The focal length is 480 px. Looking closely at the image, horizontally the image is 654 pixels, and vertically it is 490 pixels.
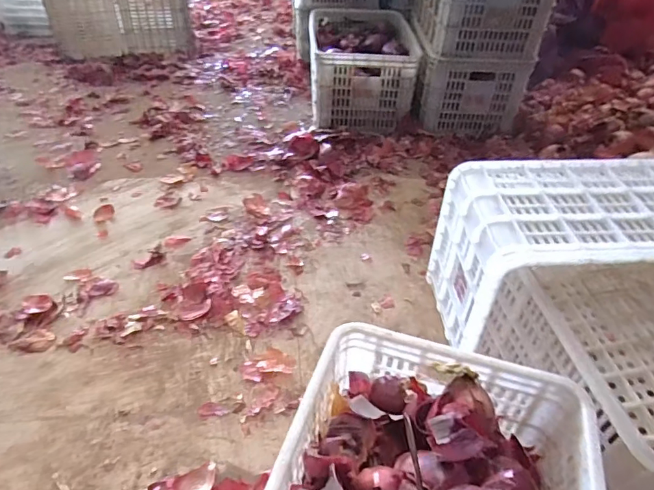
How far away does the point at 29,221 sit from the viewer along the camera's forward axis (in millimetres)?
1096

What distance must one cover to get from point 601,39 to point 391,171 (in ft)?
3.13

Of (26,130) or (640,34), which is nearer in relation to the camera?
(26,130)

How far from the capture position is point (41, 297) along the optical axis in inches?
37.72

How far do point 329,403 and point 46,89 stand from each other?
4.407 feet

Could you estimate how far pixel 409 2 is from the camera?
4.921ft

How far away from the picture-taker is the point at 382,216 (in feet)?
4.08

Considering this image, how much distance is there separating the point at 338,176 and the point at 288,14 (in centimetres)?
104.4

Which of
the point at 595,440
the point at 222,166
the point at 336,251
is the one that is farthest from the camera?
the point at 222,166

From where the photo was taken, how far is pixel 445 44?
4.169 feet

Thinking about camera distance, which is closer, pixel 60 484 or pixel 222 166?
pixel 60 484

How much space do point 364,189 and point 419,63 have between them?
15.94 inches

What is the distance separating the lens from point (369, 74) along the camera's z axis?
4.391 ft

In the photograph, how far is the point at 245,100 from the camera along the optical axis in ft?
5.06

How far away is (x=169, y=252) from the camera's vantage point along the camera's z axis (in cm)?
109.6

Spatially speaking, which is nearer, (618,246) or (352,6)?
(618,246)

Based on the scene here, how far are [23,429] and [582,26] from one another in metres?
1.98

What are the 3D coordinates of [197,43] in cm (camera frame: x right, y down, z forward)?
(-48.4, -75.4, 177.4)

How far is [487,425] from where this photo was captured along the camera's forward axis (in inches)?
23.99

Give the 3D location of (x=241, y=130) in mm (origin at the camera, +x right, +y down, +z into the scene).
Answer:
(-261, -349, 1444)

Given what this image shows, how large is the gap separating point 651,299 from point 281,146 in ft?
3.20

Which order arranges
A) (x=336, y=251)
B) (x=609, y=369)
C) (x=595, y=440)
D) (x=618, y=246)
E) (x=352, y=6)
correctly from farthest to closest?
(x=352, y=6)
(x=336, y=251)
(x=618, y=246)
(x=609, y=369)
(x=595, y=440)

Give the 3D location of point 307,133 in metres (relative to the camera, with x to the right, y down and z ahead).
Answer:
(-0.058, -0.328, 1.391)
